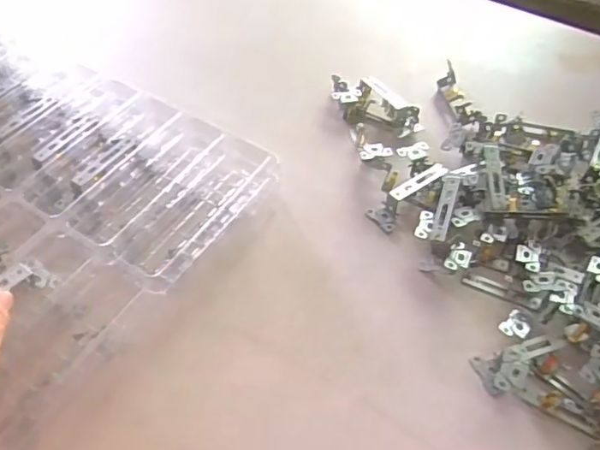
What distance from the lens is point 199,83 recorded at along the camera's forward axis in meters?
0.640

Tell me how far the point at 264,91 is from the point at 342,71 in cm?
10.6

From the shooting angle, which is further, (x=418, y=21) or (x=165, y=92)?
(x=418, y=21)

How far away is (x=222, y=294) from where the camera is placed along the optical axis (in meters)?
0.475

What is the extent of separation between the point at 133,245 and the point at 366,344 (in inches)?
8.25

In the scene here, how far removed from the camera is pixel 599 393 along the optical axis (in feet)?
1.403

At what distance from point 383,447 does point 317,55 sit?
483mm

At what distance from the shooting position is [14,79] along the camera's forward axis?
0.581 metres

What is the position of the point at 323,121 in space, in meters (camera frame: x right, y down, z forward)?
(0.025, -0.114, 0.616)

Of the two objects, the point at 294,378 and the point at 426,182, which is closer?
the point at 294,378

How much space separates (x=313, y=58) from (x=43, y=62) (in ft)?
1.027

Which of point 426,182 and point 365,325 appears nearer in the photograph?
point 365,325

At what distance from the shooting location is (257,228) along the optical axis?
20.62 inches

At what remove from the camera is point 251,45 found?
716 millimetres

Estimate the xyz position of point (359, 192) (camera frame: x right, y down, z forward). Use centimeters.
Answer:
(5.9, -3.2, 55.8)

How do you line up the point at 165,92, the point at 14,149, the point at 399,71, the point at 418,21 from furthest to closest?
the point at 418,21, the point at 399,71, the point at 165,92, the point at 14,149

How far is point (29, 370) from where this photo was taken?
1.302ft

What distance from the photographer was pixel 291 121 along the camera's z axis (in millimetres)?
612

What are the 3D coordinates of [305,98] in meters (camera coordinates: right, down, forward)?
(0.006, -0.143, 0.641)

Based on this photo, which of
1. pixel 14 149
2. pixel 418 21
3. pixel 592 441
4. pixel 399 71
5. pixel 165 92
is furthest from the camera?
pixel 418 21

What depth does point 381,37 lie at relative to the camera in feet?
2.416

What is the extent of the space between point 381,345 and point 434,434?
75 mm

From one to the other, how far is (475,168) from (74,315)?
1.272 ft
